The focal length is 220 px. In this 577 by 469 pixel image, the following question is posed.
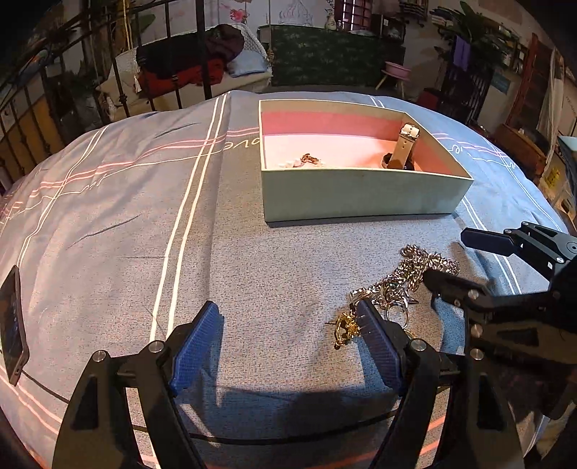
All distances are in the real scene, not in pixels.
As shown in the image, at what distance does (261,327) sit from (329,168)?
0.348ft

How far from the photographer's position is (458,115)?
1435 millimetres

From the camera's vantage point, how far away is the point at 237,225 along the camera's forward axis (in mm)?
170

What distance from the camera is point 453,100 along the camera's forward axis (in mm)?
1296

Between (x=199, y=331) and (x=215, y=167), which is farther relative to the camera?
(x=215, y=167)

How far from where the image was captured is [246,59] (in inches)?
42.71

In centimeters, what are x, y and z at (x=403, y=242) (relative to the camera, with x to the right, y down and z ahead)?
(9.2, -0.1, 16.1)

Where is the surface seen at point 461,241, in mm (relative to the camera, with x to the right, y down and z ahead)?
(159, -2, 158)

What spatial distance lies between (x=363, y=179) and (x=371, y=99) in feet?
1.194

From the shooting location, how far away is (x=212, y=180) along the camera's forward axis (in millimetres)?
216

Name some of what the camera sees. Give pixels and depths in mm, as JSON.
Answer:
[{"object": "striped bedspread", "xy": [252, 274], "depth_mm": 143}]

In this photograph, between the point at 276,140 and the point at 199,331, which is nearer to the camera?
the point at 199,331

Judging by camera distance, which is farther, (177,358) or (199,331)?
(199,331)

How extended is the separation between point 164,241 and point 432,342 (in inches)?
8.47

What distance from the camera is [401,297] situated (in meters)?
0.131

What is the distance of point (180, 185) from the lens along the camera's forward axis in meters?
0.214

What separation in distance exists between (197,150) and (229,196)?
12.1cm

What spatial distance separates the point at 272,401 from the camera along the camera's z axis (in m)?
0.093
